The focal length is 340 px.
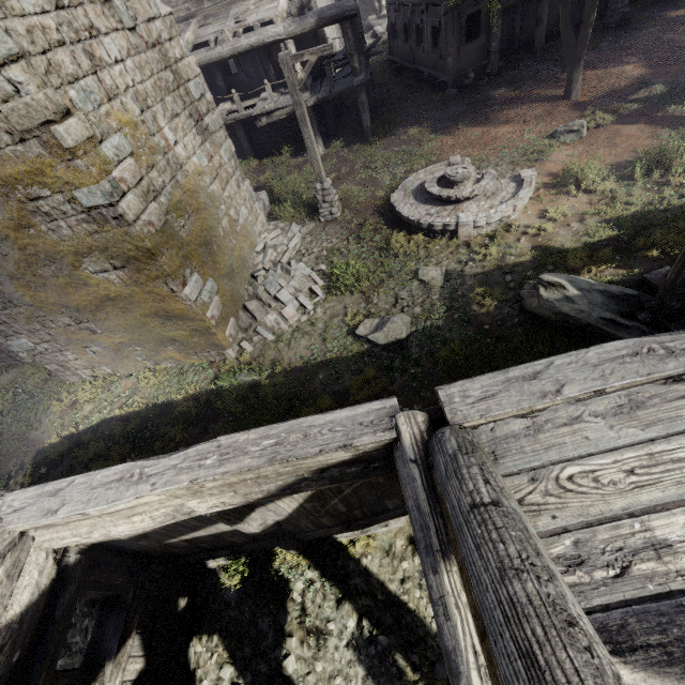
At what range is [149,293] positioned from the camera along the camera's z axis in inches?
309

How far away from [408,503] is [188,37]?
19298 millimetres

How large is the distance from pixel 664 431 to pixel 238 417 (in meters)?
7.49

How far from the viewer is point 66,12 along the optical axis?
18.8 ft

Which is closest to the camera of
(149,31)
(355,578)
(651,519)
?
(651,519)

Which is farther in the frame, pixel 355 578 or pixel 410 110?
pixel 410 110

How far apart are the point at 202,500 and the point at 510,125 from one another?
15.9 meters

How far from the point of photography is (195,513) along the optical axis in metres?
3.44

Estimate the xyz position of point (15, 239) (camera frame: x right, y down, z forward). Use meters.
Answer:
(-6.59, -2.08, 6.90)

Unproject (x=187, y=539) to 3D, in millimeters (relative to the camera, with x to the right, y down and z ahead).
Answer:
(-2184, 2788, 4836)

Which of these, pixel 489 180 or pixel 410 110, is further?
pixel 410 110

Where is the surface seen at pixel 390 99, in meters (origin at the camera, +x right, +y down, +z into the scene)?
(2.58, -13.19, 18.55)

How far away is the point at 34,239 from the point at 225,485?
281 inches

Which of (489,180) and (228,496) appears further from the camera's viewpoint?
(489,180)

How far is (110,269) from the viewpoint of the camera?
7.37 metres

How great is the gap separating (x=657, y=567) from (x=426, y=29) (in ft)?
75.1

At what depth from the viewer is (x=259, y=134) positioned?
18.2 metres

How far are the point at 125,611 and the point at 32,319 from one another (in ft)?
25.2

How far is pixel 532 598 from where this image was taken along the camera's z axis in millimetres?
1352

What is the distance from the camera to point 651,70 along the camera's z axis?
41.6ft

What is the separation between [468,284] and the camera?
28.3 ft

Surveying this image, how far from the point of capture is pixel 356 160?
595 inches

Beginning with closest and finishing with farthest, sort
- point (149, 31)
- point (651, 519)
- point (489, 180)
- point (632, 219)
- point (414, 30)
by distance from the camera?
1. point (651, 519)
2. point (149, 31)
3. point (632, 219)
4. point (489, 180)
5. point (414, 30)
